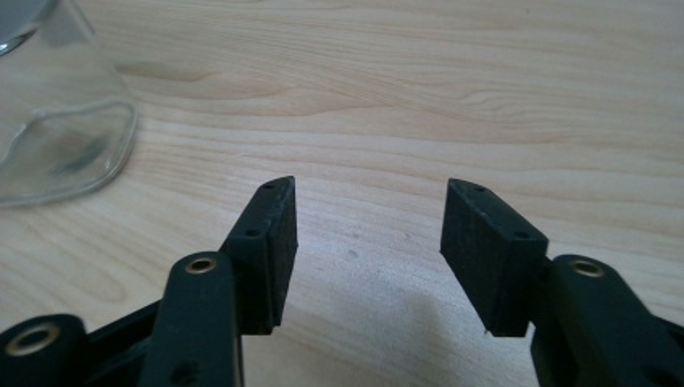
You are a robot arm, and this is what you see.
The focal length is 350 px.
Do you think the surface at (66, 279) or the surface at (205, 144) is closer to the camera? The surface at (66, 279).
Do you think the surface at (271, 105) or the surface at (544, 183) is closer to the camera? The surface at (544, 183).
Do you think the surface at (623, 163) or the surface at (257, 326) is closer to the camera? The surface at (257, 326).
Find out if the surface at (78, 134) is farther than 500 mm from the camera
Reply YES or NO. NO.
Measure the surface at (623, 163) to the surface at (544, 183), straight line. ~41 mm.
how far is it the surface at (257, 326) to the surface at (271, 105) ~145 mm.
